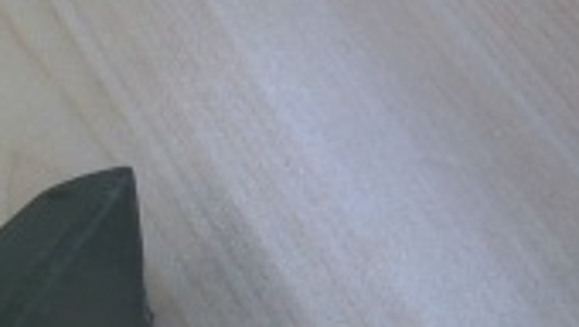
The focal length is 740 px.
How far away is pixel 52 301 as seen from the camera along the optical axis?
6.7 cm

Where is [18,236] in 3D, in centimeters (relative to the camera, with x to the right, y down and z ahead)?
(-2.5, 0.7, 7.3)

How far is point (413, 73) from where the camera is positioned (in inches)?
4.73

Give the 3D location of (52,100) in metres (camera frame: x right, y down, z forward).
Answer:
(-0.038, -0.010, 0.125)

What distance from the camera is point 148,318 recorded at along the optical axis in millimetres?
105

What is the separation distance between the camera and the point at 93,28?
132mm

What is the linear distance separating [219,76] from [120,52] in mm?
18

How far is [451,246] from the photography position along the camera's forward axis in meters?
0.105

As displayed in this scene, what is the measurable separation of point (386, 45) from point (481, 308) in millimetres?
47

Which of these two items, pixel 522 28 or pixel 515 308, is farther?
pixel 522 28

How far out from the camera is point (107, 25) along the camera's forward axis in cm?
13.2

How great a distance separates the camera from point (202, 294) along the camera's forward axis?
106mm

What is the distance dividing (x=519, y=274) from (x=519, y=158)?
0.019 meters

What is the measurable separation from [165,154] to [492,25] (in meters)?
0.058

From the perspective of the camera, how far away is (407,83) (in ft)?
0.392

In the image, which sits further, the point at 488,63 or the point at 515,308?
the point at 488,63

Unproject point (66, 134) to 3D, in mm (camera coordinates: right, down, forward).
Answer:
(-35, -5, 122)

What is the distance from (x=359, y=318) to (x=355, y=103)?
0.035 m

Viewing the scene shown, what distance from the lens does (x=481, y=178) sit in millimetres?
110
